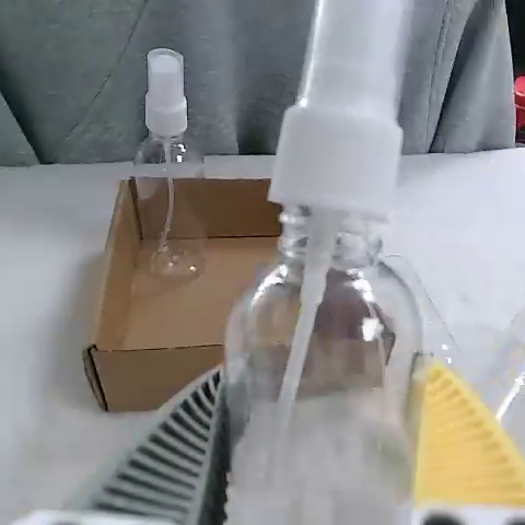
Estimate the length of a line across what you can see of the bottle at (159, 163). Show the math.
Real size ≈ 4.1 cm
Opposite edges: (135, 163), (202, 163)
Size in pixels = 202 − 135 = 67 px
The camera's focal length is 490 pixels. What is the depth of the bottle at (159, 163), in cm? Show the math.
Distance from the camera = focal length × real size ÷ size in pixels = 490 × 4.1 ÷ 67 = 30.0 cm
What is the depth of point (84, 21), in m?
0.361
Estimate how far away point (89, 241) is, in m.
0.373
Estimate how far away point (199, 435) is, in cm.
12.1
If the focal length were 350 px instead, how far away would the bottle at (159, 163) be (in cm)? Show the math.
Distance from the camera = focal length × real size ÷ size in pixels = 350 × 4.1 ÷ 67 = 21.4 cm
